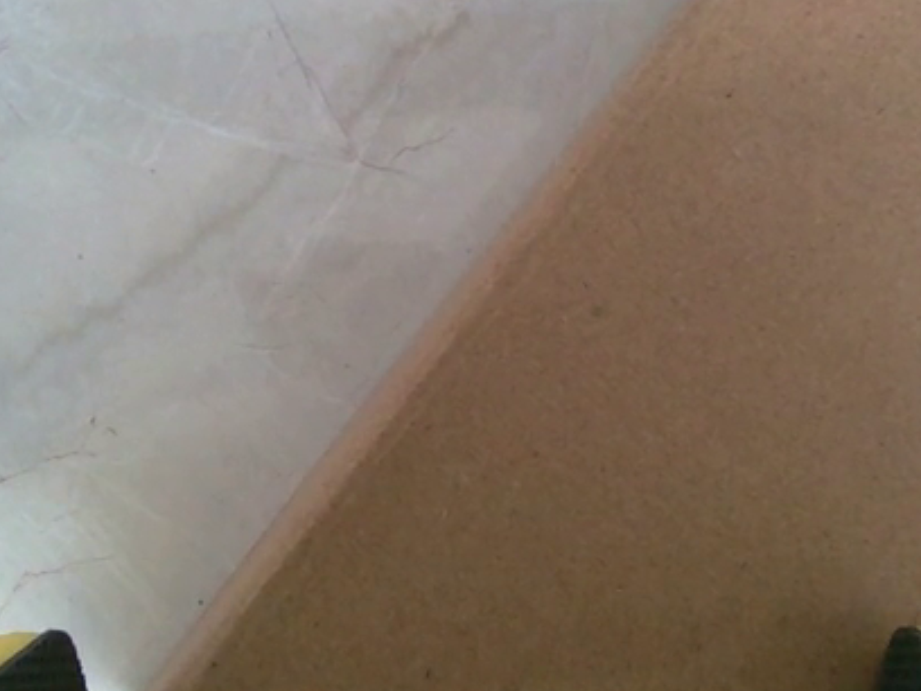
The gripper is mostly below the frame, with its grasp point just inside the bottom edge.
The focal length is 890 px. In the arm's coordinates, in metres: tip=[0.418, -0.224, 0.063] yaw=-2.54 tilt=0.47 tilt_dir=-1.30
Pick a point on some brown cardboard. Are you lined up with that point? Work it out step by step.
Brown cardboard: pixel (827, 362)
Spot straight below the gripper: (477, 679)
Gap right in the picture ≈ 0.033 m
Gap up in the picture ≈ 0.033 m
Picture right, in the arm's axes = (cos(yaw), sin(yaw)) = (cos(-2.54), sin(-2.54)) = (-0.824, -0.566)
Picture up, in the arm's axes = (-sin(yaw), cos(yaw)) = (0.566, -0.824)
Move = gap right · picture right + gap up · picture up = 0.033 · (-0.824, -0.566) + 0.033 · (0.566, -0.824) = (-0.009, -0.046) m
Goal = tip + move = (0.418, -0.224) + (-0.009, -0.046) = (0.409, -0.270) m
Distance to move = √((-0.009)² + (-0.046)²) = 0.047 m
Lined up (within 0.02 m)? 0.047 ≥ 0.02, so no
